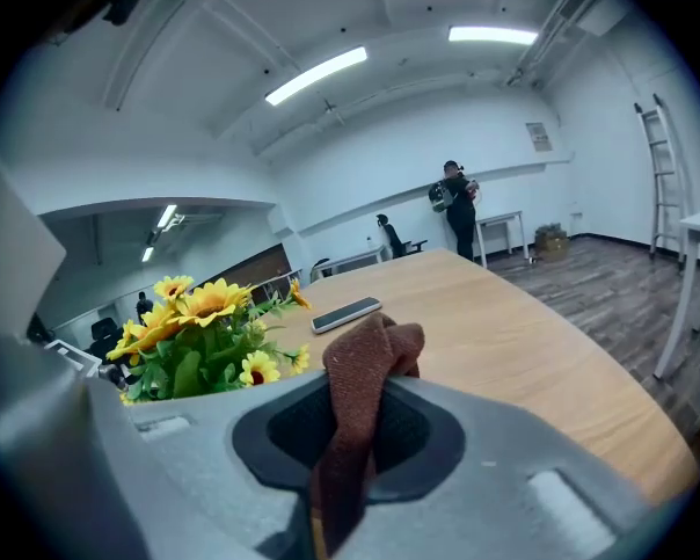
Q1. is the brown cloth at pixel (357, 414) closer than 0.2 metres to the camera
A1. yes

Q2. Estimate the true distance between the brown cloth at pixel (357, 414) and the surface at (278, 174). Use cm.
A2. approx. 393.2 centimetres

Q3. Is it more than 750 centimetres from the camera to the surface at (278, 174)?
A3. no

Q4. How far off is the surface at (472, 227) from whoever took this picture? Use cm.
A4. approx. 210.4 centimetres

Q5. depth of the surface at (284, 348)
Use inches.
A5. approx. 14.4 inches

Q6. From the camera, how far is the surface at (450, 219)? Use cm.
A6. approx. 227.1 centimetres

